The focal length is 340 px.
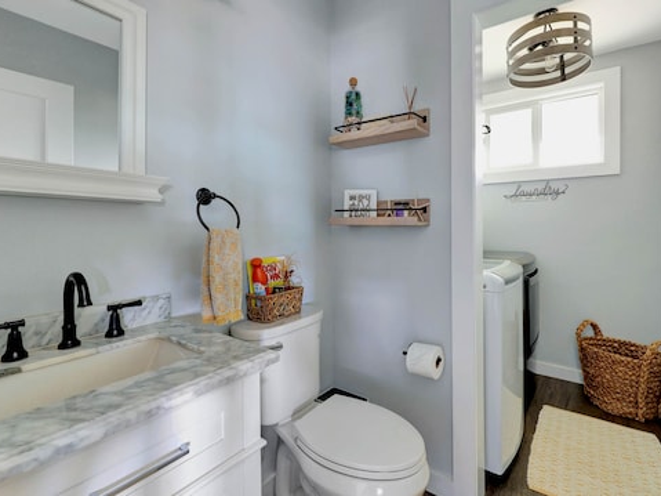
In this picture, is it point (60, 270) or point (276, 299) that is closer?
point (60, 270)

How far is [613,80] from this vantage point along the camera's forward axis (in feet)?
8.03

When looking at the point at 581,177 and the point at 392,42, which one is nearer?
the point at 392,42

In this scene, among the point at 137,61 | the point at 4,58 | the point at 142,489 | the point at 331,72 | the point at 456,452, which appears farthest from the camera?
the point at 331,72

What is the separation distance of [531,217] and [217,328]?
262cm

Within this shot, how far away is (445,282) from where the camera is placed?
5.05ft

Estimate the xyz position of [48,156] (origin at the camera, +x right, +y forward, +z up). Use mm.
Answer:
(-785, 963, 254)

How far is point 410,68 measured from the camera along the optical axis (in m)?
1.63

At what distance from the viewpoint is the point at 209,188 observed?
1359 mm

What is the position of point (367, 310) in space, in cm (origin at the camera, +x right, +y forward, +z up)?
(20, 180, -33)

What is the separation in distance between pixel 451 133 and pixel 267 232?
37.0 inches

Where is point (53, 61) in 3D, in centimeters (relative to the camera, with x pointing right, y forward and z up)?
(-80, 100, 54)

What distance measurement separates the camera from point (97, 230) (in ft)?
3.50

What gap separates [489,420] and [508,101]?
8.41 feet

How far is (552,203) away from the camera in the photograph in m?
2.70

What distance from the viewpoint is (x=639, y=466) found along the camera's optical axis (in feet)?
5.73

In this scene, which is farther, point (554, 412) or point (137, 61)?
point (554, 412)

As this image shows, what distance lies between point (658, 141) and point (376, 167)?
212 centimetres

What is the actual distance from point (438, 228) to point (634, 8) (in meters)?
1.89

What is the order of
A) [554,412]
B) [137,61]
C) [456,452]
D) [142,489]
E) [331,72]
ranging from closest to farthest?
[142,489]
[137,61]
[456,452]
[331,72]
[554,412]

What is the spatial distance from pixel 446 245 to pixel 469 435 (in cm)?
83

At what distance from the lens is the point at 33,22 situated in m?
0.96

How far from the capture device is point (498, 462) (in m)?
1.64
